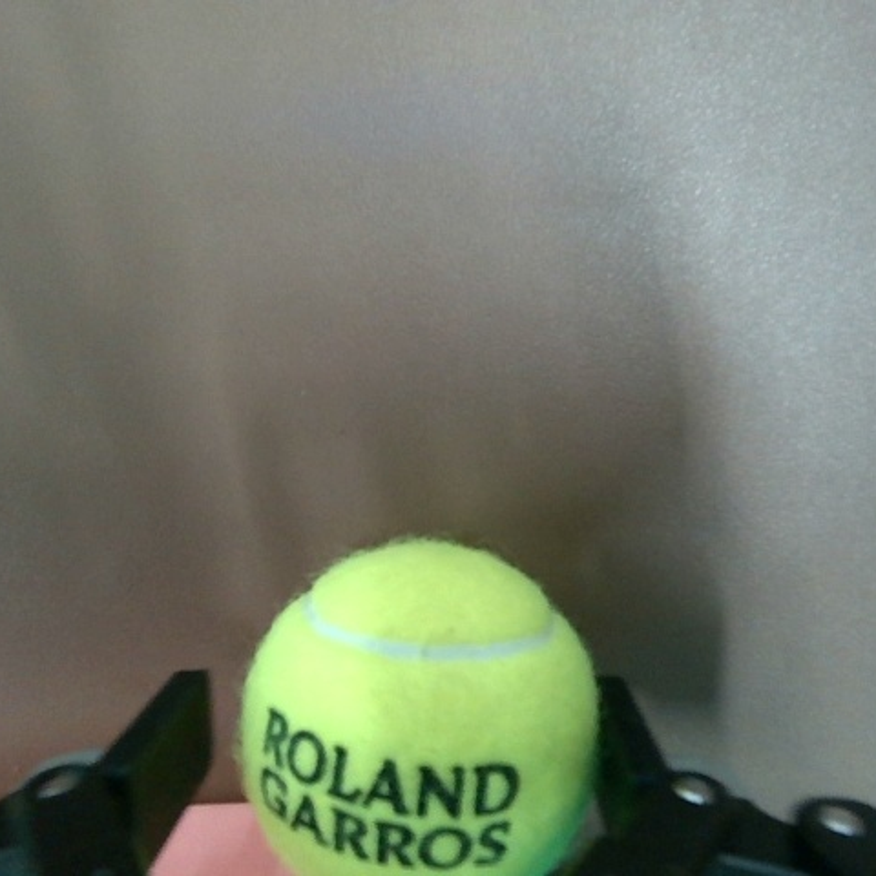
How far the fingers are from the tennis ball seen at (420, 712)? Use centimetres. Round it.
Something like 6 centimetres.
